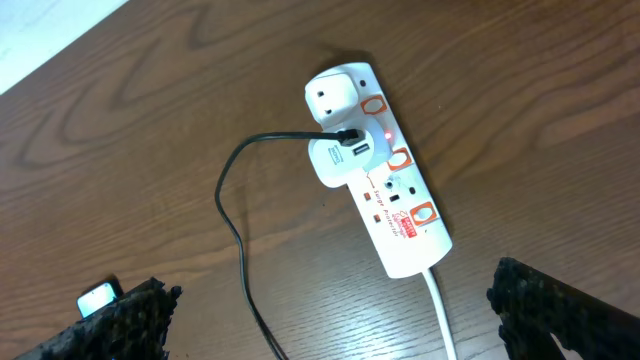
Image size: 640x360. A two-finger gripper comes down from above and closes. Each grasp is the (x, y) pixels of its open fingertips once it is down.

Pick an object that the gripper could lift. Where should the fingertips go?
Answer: [[273, 123], [277, 152]]

